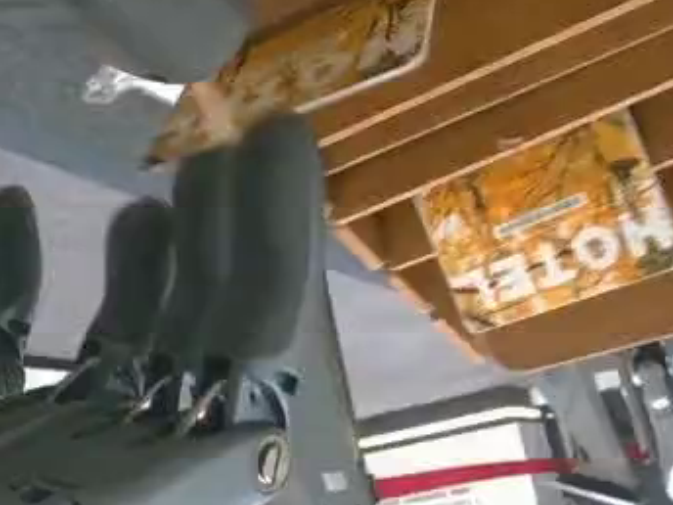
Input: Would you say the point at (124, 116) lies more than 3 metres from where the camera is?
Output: No
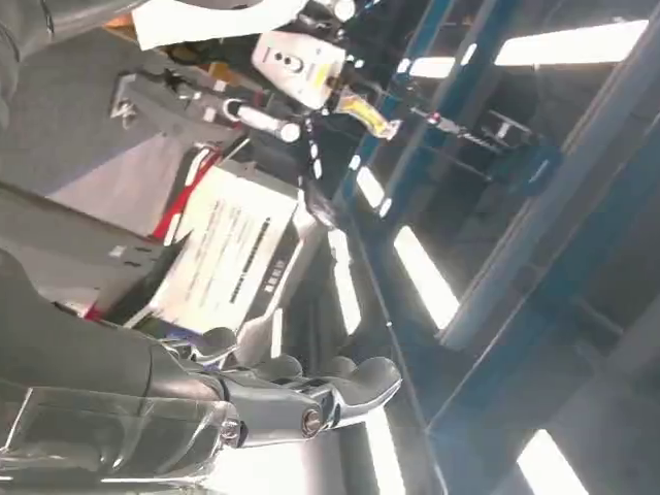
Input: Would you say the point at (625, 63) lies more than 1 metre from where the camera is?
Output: Yes
